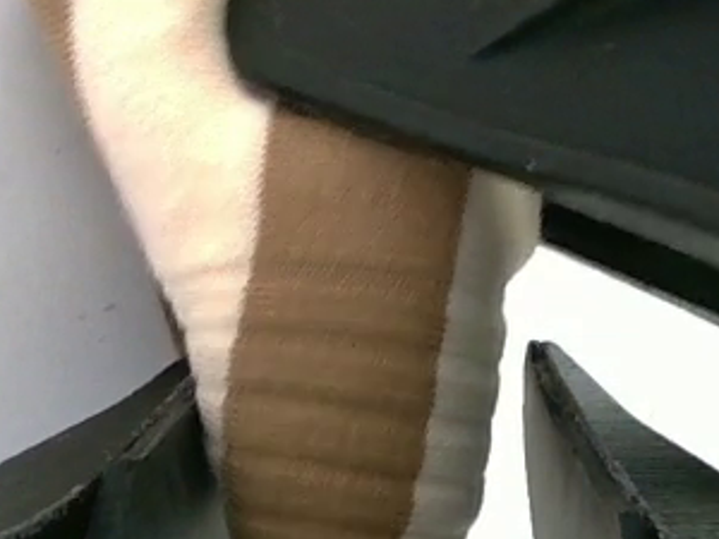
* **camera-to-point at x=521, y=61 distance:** 97 mm
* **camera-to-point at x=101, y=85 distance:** 115 mm
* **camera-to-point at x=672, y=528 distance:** 75 mm
